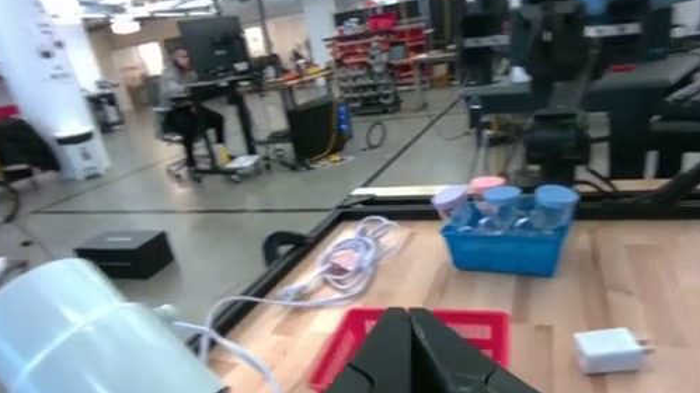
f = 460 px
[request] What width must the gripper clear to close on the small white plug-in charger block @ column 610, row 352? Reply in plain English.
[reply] Probably around 3.7 centimetres.
